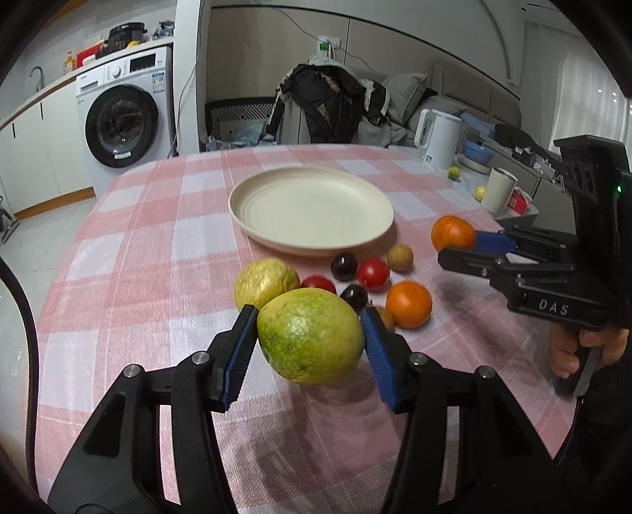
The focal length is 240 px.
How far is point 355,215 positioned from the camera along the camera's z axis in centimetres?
30.9

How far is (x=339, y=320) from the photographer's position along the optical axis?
95mm

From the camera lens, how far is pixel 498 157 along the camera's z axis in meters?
1.076

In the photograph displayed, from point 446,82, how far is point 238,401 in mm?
3129

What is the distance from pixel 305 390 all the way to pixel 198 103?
1651 millimetres

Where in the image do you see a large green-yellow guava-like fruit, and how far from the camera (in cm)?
(311, 336), 9.0 cm

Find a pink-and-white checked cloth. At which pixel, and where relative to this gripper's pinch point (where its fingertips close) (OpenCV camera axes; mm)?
[158,222], offset (-196, -69, 139)

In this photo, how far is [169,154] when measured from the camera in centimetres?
122.8

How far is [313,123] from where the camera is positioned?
1086mm

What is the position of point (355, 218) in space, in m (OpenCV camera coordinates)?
(0.057, -0.037, 0.302)

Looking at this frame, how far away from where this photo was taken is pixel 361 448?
0.363ft

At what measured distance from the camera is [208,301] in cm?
19.1

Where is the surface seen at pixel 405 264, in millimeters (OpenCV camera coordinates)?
(94, 16, 224)

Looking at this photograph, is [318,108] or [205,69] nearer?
[318,108]

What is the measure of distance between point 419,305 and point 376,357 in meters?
0.097

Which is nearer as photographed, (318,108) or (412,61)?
(318,108)

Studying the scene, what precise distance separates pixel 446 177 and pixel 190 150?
4.678ft

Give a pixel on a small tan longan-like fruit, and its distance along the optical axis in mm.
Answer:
[400, 257], 223 mm

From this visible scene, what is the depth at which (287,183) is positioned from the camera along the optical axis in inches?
13.96

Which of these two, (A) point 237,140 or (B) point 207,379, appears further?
(A) point 237,140
